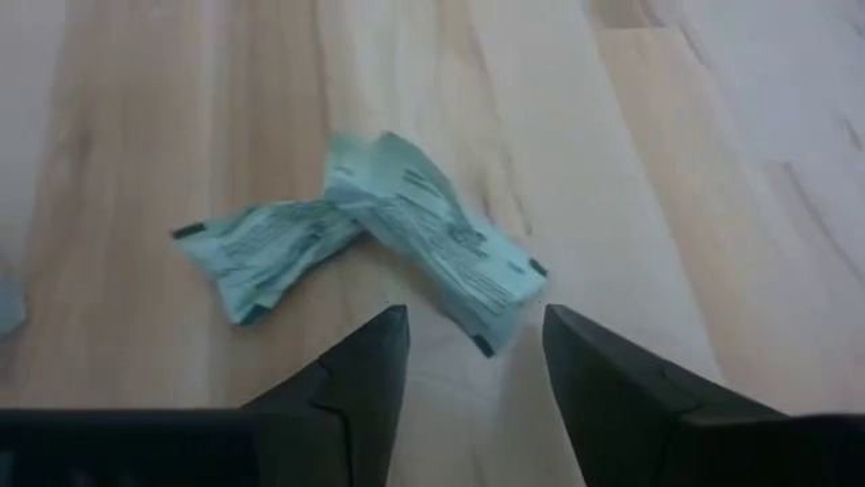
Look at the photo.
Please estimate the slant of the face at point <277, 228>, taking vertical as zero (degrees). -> Approximately 62°.
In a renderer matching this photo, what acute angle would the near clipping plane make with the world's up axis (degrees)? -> Approximately 67°.
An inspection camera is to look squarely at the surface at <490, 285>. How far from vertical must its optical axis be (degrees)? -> Approximately 15°.
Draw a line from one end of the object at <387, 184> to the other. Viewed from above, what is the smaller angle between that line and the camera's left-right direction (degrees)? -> Approximately 39°.
